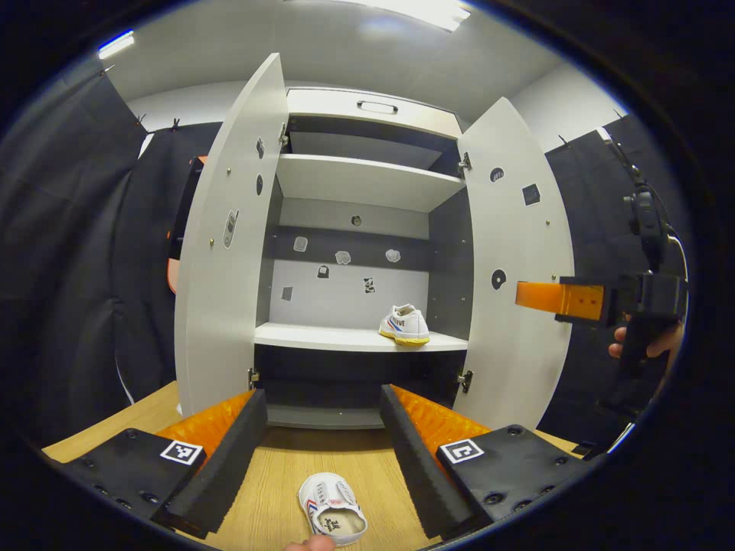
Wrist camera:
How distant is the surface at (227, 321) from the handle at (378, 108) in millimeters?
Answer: 699
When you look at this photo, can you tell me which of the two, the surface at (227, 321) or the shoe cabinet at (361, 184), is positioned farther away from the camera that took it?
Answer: shoe cabinet at (361, 184)
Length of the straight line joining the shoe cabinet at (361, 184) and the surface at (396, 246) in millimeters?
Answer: 267
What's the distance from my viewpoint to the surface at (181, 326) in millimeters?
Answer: 169
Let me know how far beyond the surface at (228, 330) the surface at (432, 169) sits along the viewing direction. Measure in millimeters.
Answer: 465
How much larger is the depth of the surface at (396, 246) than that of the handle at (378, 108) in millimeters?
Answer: 273
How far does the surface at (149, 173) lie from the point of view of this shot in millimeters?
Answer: 663
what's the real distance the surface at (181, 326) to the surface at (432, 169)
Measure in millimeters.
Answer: 843
